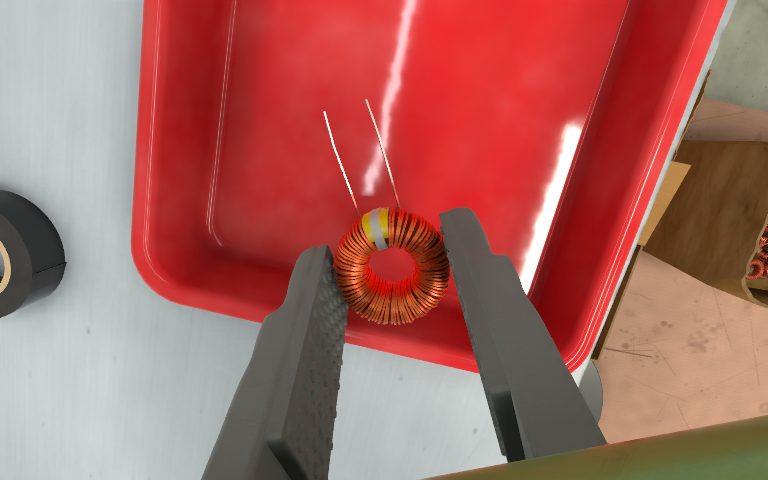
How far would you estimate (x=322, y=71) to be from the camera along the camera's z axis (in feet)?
0.59

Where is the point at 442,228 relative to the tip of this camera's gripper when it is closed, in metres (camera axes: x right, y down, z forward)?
(0.015, -0.003, -0.026)

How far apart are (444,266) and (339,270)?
31 millimetres

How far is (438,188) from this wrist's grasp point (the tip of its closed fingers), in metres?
0.05

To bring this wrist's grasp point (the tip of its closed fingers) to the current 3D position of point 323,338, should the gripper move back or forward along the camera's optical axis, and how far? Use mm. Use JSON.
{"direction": "back", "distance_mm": 42}

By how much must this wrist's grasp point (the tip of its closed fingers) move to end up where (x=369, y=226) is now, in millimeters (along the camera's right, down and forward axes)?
(-7, -4, -27)

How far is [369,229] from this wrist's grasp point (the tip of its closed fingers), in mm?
29

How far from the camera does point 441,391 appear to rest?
0.22 m

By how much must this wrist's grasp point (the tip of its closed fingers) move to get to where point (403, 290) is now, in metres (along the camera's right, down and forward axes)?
(0.004, 0.016, -0.017)

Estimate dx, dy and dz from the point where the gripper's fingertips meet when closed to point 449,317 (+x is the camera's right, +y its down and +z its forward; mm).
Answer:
(28, 37, 46)

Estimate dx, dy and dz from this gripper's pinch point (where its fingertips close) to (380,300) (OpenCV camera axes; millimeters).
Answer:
(-4, 19, -20)

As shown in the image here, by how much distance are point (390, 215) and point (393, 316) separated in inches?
1.22

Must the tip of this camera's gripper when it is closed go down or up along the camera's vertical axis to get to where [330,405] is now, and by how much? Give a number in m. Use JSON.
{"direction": "down", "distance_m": 0.040}

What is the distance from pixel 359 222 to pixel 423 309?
3.3 centimetres

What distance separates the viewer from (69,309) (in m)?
0.22

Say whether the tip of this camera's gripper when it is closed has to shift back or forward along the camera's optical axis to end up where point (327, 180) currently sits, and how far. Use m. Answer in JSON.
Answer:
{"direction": "forward", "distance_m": 0.045}

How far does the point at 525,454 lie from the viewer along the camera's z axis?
0.236 ft

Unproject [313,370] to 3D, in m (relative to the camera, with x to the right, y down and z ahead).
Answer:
(-0.016, 0.029, 0.092)

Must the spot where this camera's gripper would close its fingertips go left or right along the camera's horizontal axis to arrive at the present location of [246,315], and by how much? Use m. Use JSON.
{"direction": "left", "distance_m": 0.061}

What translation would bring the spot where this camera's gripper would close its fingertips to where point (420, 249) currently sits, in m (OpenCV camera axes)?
(0.008, 0.003, -0.027)
